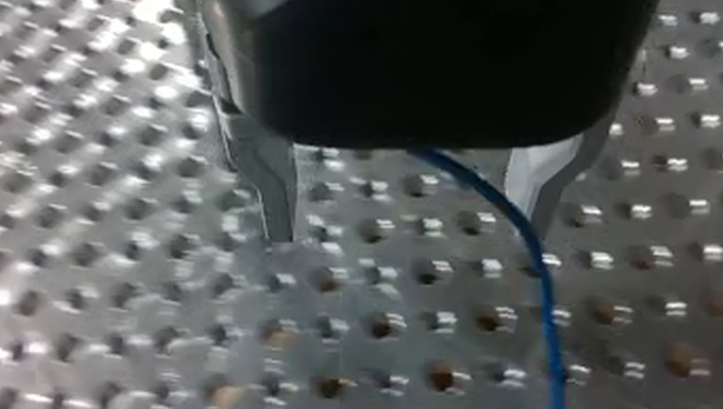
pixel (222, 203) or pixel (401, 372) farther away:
Pixel (222, 203).
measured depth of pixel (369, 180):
19.2 cm.
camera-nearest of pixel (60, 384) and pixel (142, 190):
Pixel (60, 384).
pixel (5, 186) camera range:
20.6 cm.
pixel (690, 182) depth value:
18.3 cm.
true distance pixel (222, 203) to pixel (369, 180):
4.5 cm.
